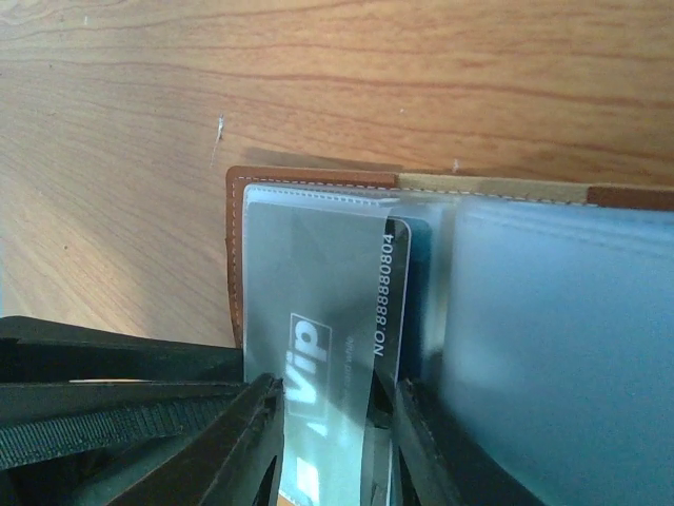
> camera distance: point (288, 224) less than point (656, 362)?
No.
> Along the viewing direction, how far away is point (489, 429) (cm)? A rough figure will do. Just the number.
8
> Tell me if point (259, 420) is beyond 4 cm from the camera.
Yes.
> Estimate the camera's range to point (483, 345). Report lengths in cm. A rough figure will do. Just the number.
8
